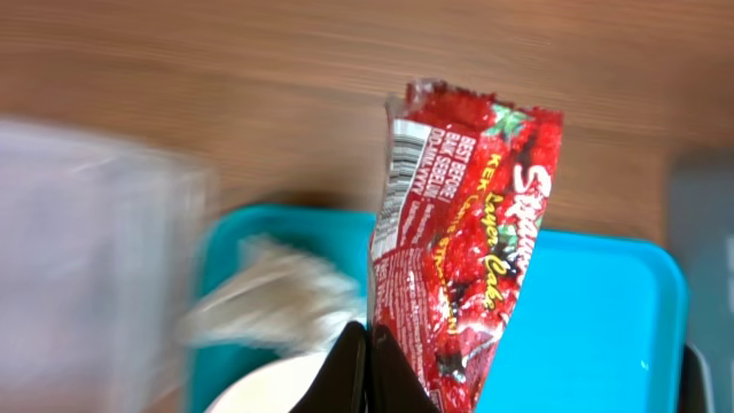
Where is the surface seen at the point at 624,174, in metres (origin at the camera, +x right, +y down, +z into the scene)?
(0.233, -0.030, 0.336)

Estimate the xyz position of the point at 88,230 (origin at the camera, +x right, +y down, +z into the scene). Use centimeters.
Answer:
(-21.8, 1.7, 28.8)

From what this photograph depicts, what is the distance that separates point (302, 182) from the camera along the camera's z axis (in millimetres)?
308

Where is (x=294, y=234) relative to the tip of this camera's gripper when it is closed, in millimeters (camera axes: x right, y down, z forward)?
(-59, -12, 208)

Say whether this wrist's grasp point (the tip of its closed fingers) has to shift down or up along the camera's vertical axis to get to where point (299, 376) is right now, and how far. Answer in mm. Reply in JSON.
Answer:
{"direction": "down", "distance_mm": 100}

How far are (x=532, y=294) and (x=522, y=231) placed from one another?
0.27 meters

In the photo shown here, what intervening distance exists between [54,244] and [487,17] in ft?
1.31

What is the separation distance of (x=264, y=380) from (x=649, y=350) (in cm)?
34.2

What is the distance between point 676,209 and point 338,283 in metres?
0.31

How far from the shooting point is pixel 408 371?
0.07 metres

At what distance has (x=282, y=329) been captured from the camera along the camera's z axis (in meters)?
0.25

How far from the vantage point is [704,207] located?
30.9cm

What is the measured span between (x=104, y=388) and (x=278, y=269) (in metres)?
0.18

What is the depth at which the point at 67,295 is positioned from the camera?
0.944ft

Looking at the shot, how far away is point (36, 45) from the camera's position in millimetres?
288

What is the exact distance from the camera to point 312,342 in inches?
10.36

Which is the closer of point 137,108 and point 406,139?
point 406,139

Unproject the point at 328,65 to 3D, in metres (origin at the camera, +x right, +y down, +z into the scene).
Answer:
(-0.033, -0.117, 0.309)

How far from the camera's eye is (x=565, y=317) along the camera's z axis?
33.0 cm

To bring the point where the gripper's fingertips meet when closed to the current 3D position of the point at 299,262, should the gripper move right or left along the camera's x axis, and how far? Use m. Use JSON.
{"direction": "left", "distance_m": 0.050}

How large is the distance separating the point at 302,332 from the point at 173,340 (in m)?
0.12

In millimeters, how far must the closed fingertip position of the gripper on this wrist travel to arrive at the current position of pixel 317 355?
209

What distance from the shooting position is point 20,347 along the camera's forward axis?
286 mm

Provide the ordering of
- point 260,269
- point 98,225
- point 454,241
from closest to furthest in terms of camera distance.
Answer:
point 454,241 < point 260,269 < point 98,225

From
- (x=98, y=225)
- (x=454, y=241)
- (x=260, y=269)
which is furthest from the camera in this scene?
(x=98, y=225)

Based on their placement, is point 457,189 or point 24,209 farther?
point 24,209

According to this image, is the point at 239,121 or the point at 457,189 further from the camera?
the point at 239,121
